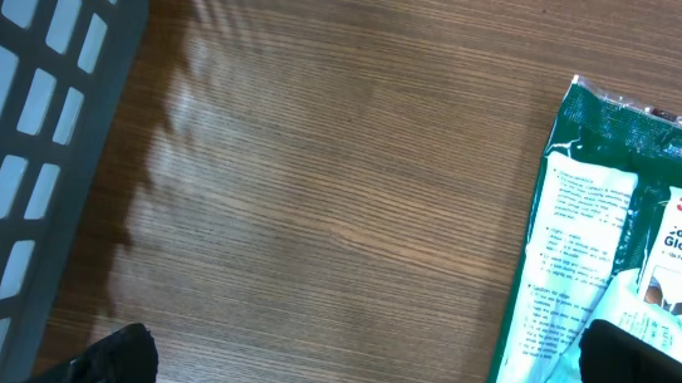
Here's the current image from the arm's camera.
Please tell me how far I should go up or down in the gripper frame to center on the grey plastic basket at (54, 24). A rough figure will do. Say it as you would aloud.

Sixty-five millimetres up.

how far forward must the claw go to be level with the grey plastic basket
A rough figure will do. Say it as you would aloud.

One hundred nine millimetres.

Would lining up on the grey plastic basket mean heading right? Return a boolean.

False

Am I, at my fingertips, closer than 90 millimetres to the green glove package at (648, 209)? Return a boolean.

False

